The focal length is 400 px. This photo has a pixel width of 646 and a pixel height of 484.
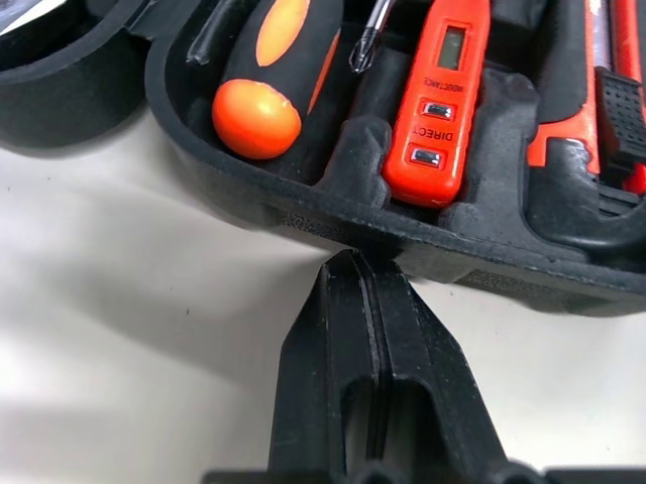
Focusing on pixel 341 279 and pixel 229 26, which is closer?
pixel 341 279

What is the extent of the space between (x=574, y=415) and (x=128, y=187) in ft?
0.425

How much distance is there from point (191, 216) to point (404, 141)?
0.058m

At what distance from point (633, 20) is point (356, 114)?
0.093 m

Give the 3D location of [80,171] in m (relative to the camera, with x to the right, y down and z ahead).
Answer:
(-0.067, -0.020, 0.109)

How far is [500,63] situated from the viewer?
0.403ft

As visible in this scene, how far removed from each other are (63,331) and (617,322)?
142 millimetres

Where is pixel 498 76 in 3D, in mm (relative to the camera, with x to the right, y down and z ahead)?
(48, -46, 107)

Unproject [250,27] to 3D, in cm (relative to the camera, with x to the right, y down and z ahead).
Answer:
(-1.8, -5.5, 10.1)

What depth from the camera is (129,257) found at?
0.102m

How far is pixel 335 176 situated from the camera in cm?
9.1

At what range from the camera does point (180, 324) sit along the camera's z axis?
0.097m

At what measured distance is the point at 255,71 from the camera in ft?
0.308

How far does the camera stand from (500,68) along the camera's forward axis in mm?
123

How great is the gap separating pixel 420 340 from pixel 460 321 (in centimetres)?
4.6

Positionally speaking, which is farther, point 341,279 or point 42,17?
point 42,17

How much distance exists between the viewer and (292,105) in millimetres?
96

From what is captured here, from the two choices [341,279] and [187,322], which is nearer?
[341,279]

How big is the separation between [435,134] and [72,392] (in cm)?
10.4

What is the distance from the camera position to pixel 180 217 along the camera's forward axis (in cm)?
10.7

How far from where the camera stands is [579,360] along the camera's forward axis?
10.2 cm
